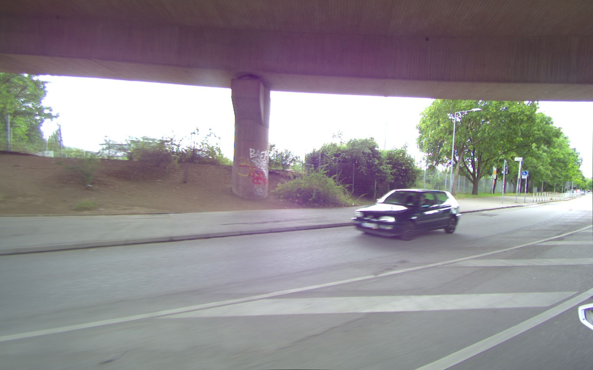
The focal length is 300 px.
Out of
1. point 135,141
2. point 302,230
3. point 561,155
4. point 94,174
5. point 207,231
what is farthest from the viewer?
point 561,155

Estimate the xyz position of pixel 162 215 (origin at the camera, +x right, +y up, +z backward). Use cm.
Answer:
(-489, -98, -1094)

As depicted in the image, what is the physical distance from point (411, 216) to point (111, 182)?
1350cm

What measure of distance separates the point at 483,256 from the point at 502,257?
1.14 feet

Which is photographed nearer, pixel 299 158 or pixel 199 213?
pixel 199 213

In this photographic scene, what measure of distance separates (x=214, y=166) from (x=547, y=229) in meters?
17.4

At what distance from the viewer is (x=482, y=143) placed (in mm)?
35093

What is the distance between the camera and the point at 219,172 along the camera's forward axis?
1916 centimetres

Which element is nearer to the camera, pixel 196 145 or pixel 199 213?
pixel 199 213

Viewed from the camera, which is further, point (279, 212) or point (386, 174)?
point (386, 174)

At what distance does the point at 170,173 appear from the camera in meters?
17.2

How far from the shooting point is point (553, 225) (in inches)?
472

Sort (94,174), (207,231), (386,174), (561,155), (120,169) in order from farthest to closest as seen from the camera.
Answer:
(561,155) → (386,174) → (120,169) → (94,174) → (207,231)

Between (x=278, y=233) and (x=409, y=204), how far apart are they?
13.5 feet

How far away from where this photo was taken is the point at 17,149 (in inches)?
691

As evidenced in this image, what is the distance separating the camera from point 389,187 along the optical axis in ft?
81.2

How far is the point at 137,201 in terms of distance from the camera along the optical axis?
42.2ft

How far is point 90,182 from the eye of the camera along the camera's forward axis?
1414cm

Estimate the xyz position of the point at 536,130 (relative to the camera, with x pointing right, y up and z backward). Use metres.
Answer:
(24.78, 5.65, -31.63)

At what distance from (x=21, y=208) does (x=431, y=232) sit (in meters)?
14.1

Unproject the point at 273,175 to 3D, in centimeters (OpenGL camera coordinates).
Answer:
(-174, 79, -2065)

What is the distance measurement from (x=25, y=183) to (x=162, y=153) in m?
6.21

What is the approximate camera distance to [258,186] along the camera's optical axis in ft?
54.4
